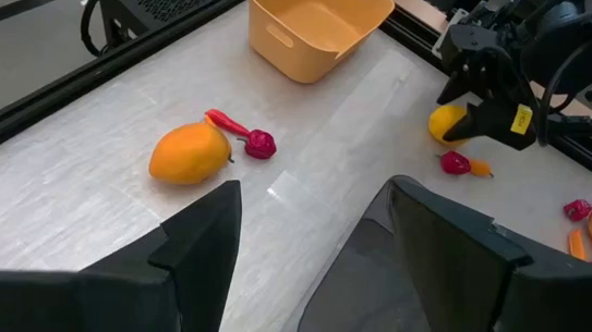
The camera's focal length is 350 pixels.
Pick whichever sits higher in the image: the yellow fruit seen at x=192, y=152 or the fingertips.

the yellow fruit seen at x=192, y=152

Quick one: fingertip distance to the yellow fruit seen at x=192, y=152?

23.8 centimeters

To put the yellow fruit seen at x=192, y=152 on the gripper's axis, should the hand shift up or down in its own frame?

down

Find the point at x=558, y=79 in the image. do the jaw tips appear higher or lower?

lower

